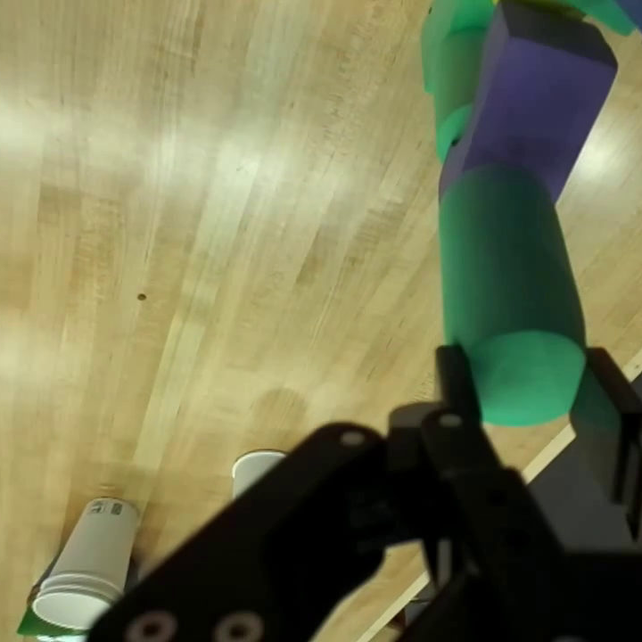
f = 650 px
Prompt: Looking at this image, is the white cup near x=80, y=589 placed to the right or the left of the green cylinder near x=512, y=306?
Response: Left.

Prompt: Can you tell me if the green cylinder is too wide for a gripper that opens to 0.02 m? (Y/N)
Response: Y.

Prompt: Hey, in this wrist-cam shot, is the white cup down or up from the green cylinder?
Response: Down.

